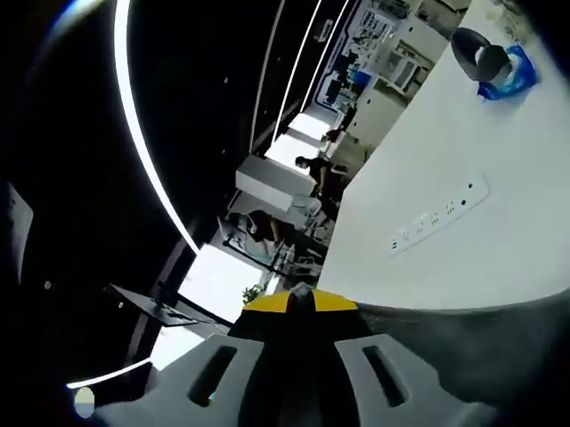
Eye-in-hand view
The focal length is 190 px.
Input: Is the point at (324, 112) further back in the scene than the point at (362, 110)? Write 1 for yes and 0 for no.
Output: 1
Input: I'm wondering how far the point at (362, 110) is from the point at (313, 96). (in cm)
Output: 447cm.
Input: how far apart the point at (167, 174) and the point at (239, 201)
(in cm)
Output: 254cm.
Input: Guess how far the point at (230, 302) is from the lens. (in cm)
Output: 378cm.
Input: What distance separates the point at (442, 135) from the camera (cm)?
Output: 34cm.
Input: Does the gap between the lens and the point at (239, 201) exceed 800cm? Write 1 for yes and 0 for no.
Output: 0
